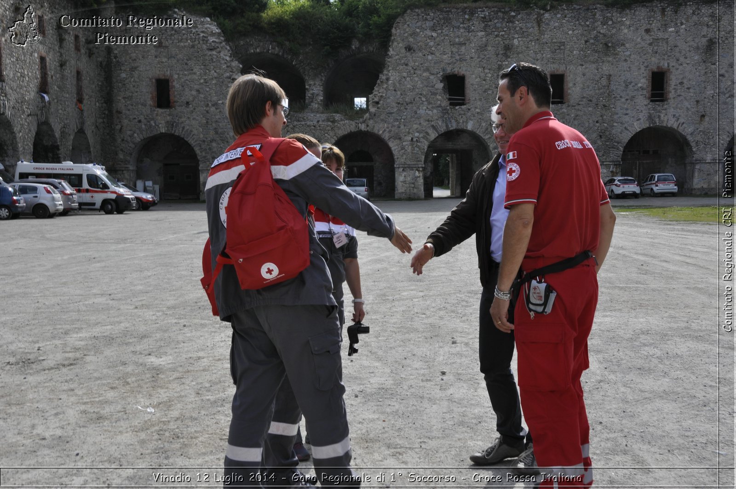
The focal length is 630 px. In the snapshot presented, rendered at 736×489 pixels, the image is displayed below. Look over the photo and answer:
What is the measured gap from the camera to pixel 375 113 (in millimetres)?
30047

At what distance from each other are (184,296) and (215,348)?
2329 millimetres

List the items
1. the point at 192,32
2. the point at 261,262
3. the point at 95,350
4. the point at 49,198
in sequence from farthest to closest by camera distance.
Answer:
the point at 192,32 > the point at 49,198 > the point at 95,350 > the point at 261,262

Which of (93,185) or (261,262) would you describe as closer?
(261,262)

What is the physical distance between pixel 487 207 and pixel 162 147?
31.6 metres

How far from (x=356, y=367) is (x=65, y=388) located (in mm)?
1964

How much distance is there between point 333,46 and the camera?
30828 mm

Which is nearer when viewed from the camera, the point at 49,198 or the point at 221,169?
the point at 221,169

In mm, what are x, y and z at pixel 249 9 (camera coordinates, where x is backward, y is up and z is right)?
(-31344, 11741, -5928)

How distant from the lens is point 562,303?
8.21 feet

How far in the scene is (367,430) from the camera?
3438 mm

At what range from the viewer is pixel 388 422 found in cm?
354

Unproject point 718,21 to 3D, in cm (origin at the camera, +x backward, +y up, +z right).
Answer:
(-2994, 1064, 1677)

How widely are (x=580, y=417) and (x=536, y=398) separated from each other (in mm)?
259

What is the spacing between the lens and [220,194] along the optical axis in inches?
96.7

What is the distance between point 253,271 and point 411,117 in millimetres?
28532

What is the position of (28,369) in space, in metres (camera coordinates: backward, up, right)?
(-4.53, -0.90, -2.46)

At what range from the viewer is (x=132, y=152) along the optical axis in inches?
1176

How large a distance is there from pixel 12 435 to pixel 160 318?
2.77 meters

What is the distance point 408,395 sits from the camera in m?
3.97

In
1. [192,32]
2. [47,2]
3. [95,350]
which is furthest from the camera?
[192,32]

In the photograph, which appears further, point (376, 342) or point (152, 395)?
point (376, 342)

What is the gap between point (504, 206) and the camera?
256 centimetres
